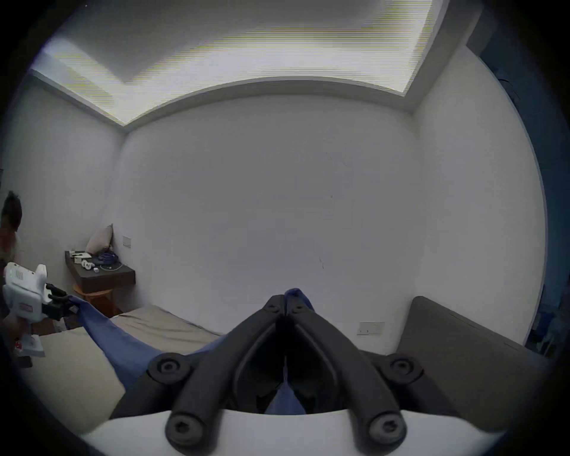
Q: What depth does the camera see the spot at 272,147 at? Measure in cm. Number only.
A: 103.2
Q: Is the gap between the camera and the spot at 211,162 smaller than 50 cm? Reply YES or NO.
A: NO
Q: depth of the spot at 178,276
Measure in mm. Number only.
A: 1079
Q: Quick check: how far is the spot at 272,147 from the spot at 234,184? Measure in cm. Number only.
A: 35.0
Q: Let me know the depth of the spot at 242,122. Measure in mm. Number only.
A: 1083
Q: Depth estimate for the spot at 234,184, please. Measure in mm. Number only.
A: 1054
